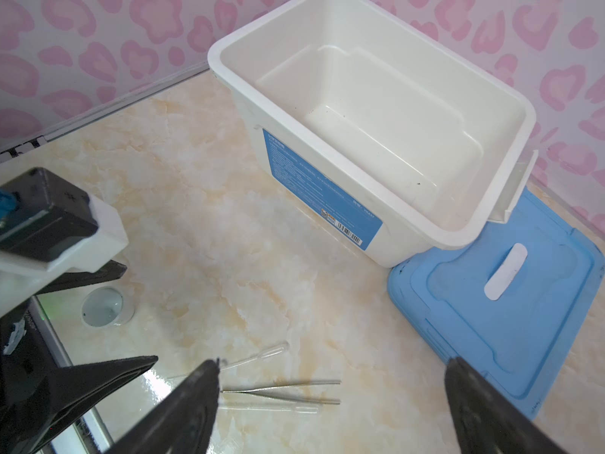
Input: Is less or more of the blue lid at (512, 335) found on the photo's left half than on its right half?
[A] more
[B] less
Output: [B]
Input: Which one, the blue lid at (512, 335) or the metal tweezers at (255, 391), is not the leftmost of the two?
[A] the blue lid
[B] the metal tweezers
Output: [A]
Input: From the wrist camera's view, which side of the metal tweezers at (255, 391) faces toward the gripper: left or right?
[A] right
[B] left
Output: [A]
